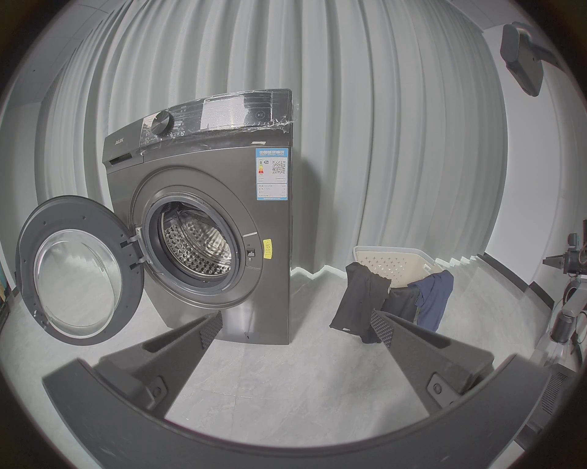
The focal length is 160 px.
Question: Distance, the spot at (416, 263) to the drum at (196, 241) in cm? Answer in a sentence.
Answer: The direct distance between the spot at (416, 263) and the drum at (196, 241) works out to 107.5 centimetres.

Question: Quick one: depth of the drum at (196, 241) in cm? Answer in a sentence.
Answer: From where the picture was taken, the drum at (196, 241) is about 69.0 centimetres away.

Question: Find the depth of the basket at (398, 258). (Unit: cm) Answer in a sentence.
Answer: In this image, the depth of the basket at (398, 258) is roughly 68.6 centimetres.

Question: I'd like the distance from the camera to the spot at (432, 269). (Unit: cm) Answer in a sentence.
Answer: The spot at (432, 269) sits 55.2 centimetres from the camera.

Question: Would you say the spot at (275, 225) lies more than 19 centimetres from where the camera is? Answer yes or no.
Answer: yes

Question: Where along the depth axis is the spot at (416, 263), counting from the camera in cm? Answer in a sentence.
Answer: The spot at (416, 263) appears at a camera distance of 65.3 centimetres.

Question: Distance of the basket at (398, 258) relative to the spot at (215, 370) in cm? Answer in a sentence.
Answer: The distance separating the spot at (215, 370) and the basket at (398, 258) is roughly 93.9 centimetres.

